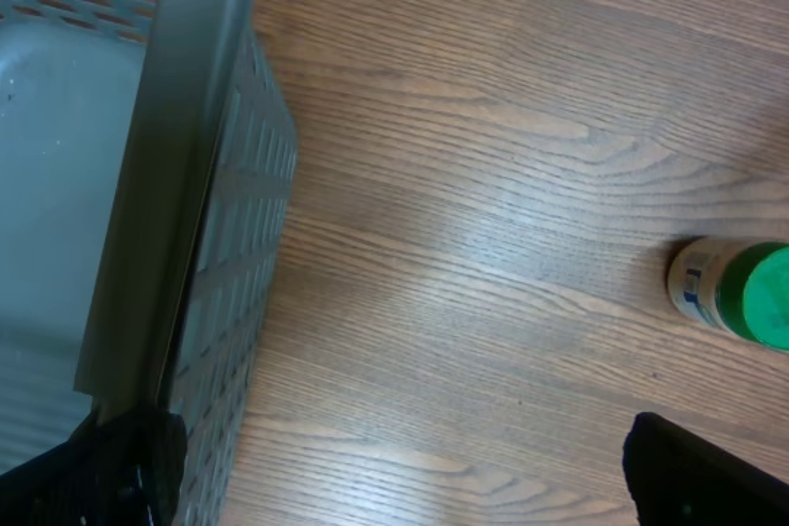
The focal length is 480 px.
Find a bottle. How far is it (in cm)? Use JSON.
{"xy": [766, 290], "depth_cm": 28.5}
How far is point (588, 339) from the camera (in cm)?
37.9
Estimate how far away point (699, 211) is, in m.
0.367
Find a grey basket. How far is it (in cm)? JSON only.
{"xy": [190, 214], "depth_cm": 10.7}
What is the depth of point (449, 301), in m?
0.375
